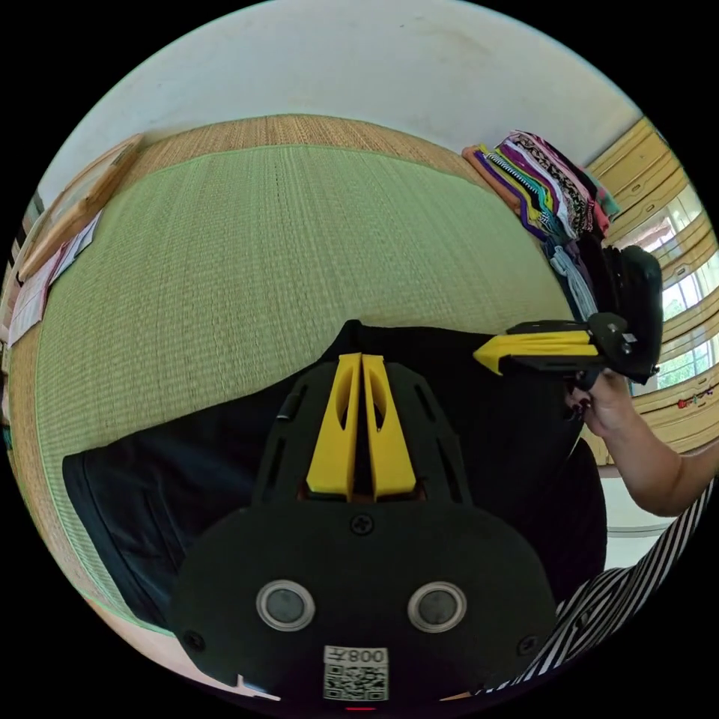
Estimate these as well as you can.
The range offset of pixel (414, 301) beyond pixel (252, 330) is 2.4 inches.
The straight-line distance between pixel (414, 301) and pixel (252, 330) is 6.9 inches.
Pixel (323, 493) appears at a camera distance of 2.4 inches.
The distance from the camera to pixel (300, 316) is 7.5 inches.
